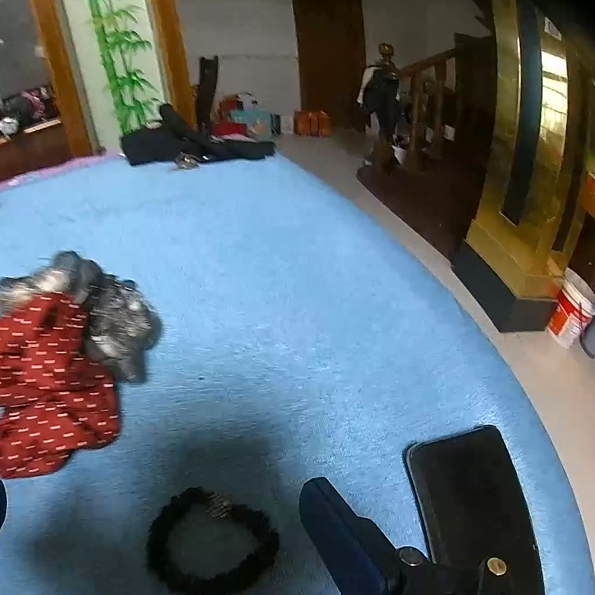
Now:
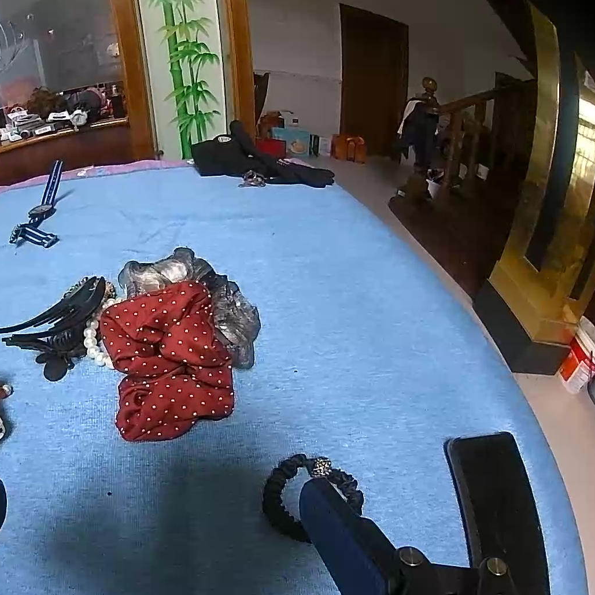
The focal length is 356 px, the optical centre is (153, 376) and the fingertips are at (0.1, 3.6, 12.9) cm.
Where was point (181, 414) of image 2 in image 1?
[50, 447]
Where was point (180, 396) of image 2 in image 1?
[45, 428]
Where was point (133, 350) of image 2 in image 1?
out of view
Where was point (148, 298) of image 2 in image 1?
[9, 320]
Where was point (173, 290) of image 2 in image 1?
[29, 308]
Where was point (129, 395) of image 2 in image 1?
out of view
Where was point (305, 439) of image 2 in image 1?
[206, 466]
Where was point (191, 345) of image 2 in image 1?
[46, 369]
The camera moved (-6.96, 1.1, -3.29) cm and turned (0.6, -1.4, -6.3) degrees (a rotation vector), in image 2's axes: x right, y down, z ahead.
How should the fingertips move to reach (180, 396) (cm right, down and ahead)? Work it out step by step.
In image 1: (45, 428)
Lens distortion: small
With the camera's turn undone = (45, 428) rotated by (-0.6, 1.4, 6.3) degrees = (49, 420)
Disparity in x = 49 - 180 = -131 px
Pixels from centre = 49 - 153 = -104 px
Depth = (focal length * move right - pixels from centre * move ahead) / disparity = (356 * (-6.96) - (-104) * (-3.29)) / (-131) = (-2477.76 - 342.16) / (-131) = -2819.92 / (-131) = 21.5 cm
Right of the camera = (x - centre x) * depth / focal length = (180 - 153) * 21.5 / 356 = 1.6 cm
Down from the camera = (y - centre y) * depth / focal length = (396 - 376) * 21.5 / 356 = 1.2 cm
Offset = (right, down, depth) - fingertips = (1.6, 1.2, 21.5) - (0.1, 3.6, 12.9) = (1.5, -2.4, 8.6) cm
Is that point where the fingertips would close? no
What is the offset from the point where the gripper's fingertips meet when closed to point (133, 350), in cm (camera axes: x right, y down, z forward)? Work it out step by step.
In image 1: out of view, so can't triangulate
Depth by eye: about 21.3 cm
Right of the camera = (x - centre x) * depth / focal length = (133 - 153) * 21.3 / 356 = -1.2 cm
Down from the camera = (y - centre y) * depth / focal length = (350 - 376) * 21.3 / 356 = -1.6 cm
Offset = (right, down, depth) - fingertips = (-1.2, -1.6, 21.3) - (0.1, 3.6, 12.9) = (-1.3, -5.2, 8.4) cm
Is that point where the fingertips would close? no
